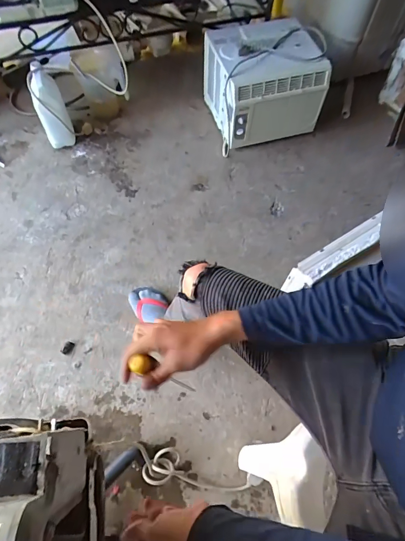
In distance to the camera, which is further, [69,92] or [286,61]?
[69,92]

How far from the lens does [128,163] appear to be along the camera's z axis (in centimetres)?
143.5

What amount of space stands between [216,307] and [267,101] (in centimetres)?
103.4

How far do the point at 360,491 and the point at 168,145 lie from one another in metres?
1.384

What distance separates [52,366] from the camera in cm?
105.1

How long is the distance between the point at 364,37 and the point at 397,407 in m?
1.680

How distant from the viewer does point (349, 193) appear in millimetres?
1417

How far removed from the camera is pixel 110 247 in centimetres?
124.0

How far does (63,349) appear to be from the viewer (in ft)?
3.532

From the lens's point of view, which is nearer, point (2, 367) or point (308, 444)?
point (308, 444)

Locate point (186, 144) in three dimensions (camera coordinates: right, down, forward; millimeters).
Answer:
(-69, -552, 1477)

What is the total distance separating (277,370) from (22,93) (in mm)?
1783

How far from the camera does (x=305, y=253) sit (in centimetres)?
126.2

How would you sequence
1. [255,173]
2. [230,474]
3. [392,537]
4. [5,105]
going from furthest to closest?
[5,105]
[255,173]
[230,474]
[392,537]

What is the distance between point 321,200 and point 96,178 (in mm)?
929

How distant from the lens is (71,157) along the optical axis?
56.36 inches

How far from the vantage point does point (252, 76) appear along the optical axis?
1.236 m

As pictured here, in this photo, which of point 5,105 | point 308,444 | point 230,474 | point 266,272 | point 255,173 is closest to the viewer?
point 308,444

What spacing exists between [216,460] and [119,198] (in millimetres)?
987

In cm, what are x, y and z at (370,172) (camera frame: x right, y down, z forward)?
(72.4, -42.1, 145.5)

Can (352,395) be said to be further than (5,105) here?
No

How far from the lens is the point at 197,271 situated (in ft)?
2.065

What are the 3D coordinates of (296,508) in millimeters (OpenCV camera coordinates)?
(152, 385, 546)
